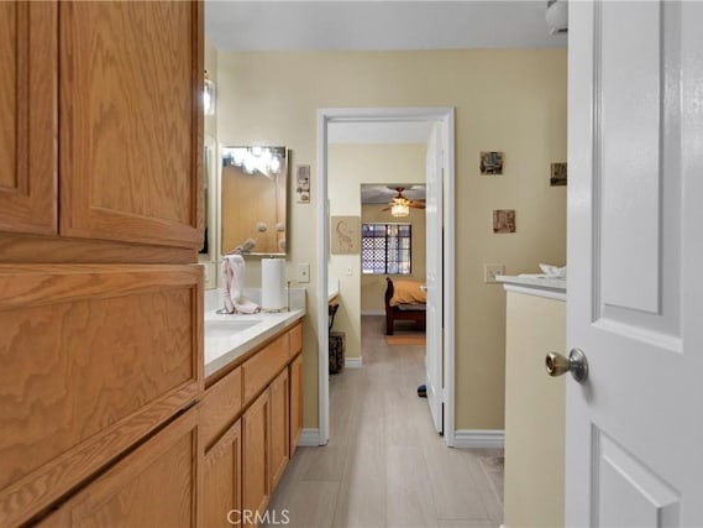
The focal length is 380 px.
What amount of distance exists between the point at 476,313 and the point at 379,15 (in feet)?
6.20

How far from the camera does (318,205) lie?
2.51 metres

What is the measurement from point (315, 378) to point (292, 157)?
147cm

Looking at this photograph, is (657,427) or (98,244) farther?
(98,244)

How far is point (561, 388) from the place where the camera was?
1.06m

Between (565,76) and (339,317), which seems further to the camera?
(339,317)

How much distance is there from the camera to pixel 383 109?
8.09 feet

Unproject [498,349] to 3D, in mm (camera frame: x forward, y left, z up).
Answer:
(2445, -968, -560)

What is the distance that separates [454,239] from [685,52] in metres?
1.99

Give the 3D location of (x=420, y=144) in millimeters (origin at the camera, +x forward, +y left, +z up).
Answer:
(4351, -807, 1386)

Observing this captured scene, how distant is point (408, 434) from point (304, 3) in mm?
2746

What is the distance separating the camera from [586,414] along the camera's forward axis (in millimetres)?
721

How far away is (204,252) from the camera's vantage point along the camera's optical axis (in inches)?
94.7

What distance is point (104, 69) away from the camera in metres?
0.61

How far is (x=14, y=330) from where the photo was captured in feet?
1.53

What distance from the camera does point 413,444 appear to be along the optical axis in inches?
96.9

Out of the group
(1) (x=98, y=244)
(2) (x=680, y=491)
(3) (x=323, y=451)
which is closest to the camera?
(2) (x=680, y=491)

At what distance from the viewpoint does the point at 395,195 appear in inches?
325

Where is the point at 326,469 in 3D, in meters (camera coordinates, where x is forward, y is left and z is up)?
(2.20, 0.14, -1.19)

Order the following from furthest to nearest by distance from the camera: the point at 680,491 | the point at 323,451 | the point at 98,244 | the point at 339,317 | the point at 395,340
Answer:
the point at 395,340
the point at 339,317
the point at 323,451
the point at 98,244
the point at 680,491

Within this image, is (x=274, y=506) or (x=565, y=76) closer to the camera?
(x=274, y=506)

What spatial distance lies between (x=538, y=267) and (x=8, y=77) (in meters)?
2.58

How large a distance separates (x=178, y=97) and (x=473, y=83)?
84.9 inches
